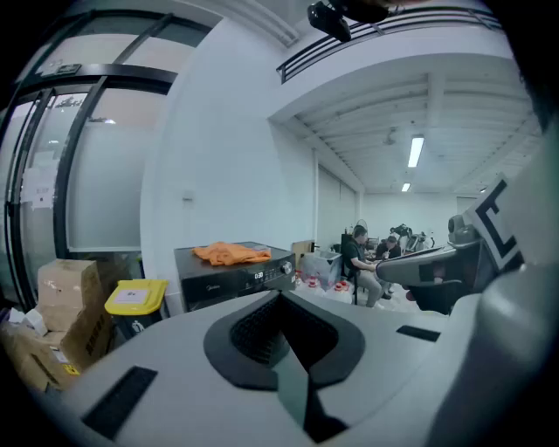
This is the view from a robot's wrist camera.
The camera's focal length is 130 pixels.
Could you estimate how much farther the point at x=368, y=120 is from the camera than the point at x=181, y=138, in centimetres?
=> 59
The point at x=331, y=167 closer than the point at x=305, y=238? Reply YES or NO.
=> NO.
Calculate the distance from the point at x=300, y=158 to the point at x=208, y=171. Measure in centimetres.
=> 146
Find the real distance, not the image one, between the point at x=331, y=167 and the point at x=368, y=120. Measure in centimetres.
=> 135
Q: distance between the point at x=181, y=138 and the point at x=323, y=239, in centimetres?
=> 289
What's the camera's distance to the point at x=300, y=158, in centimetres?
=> 197
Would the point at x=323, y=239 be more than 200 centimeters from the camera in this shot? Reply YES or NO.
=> YES.
